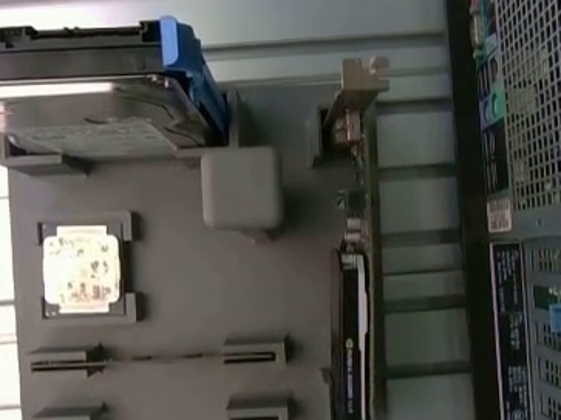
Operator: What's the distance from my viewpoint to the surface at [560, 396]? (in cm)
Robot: 29.9 centimetres.
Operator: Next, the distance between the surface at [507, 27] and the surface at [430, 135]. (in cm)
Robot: 8.4 centimetres.
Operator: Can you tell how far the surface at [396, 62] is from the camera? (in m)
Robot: 0.371 metres.
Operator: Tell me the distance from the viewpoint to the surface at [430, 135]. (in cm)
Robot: 36.7 centimetres.
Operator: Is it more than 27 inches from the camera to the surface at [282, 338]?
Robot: Nope.
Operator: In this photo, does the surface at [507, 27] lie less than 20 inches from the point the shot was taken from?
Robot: Yep.
